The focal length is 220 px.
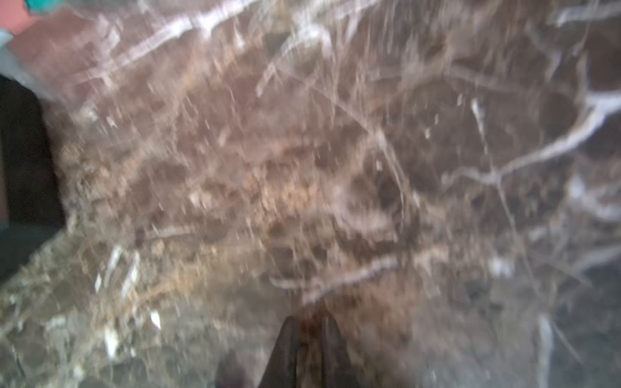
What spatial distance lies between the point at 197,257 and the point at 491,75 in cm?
17.6

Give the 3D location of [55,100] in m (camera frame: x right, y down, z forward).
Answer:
(-0.219, -0.081, 0.188)

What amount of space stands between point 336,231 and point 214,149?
8.9 cm

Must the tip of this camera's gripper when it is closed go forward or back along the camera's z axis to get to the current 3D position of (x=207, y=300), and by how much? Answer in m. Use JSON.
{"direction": "forward", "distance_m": 0.019}

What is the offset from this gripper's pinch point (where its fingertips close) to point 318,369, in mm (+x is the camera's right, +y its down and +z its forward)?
(4, 19, 0)

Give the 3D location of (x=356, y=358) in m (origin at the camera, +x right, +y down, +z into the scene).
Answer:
(0.021, 0.063, 0.093)

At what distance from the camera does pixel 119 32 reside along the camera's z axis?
18.9cm

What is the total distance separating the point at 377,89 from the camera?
0.119 metres

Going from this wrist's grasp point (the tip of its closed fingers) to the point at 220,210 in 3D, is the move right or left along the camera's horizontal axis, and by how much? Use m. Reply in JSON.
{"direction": "left", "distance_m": 0.050}

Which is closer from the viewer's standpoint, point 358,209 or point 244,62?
point 358,209

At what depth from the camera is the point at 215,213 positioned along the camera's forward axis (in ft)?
0.411

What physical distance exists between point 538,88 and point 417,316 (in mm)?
112

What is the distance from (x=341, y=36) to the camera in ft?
0.437

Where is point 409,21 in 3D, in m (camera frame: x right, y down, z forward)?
(0.059, -0.095, 0.124)

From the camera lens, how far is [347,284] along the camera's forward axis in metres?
0.100

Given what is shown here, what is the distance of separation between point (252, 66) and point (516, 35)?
0.145 metres

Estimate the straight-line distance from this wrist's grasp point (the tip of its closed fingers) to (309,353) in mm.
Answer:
14

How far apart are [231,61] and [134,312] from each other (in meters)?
0.157

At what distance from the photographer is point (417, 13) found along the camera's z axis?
0.408 feet

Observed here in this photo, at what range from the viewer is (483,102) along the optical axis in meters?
0.105

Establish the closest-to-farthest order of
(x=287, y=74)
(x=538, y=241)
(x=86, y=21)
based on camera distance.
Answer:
(x=538, y=241), (x=287, y=74), (x=86, y=21)

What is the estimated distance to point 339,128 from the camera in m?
0.119

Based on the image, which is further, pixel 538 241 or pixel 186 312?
pixel 186 312

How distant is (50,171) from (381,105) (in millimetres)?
241

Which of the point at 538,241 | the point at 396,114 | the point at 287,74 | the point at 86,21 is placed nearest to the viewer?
the point at 538,241

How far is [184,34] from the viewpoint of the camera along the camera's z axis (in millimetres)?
168
